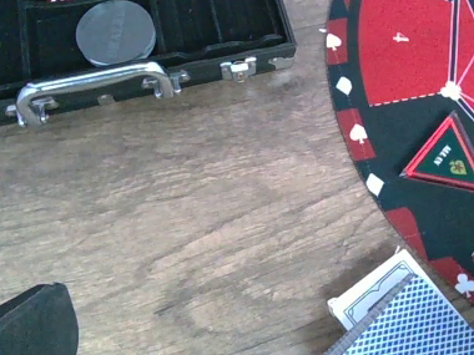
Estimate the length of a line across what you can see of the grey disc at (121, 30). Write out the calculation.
True size ≈ 6.0 cm
Endpoints: (76, 38), (153, 25)
Apparent size = √((153 − 76)² + (38 − 25)²) = 78 px
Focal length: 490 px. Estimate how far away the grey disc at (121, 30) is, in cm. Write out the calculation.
Distance from the camera = focal length × true size ÷ apparent size = 490 × 6.0 ÷ 78 = 37.7 cm
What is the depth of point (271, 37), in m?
0.368
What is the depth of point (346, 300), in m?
0.318
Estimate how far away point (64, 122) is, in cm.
36.9
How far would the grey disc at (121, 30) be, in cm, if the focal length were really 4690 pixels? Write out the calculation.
Distance from the camera = focal length × true size ÷ apparent size = 4690 × 6.0 ÷ 78 = 360.8 cm
